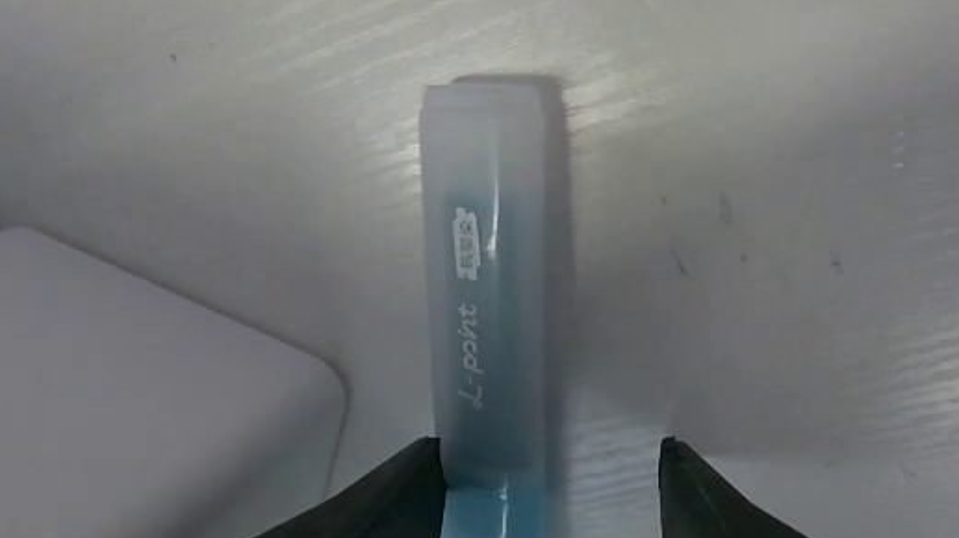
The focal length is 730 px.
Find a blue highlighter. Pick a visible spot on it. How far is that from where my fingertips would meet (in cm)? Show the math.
Where the fingertips would meet: at (549, 457), depth ≈ 14.9 cm
Blue highlighter: at (481, 128), depth ≈ 12.2 cm
Ahead = object depth − fingertip depth = 12.2 − 14.9 = -2.7 cm
Right of the fingertips ≈ -1.0 cm
Down from the fingertips ≈ -5.8 cm
Total distance = √(ahead² + right² + down²) = √((-2.7)² + (-1.0)² + (-5.8)²) = 6.5 cm
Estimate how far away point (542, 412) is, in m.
0.15
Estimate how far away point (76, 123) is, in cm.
15.3
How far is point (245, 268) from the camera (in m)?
0.16
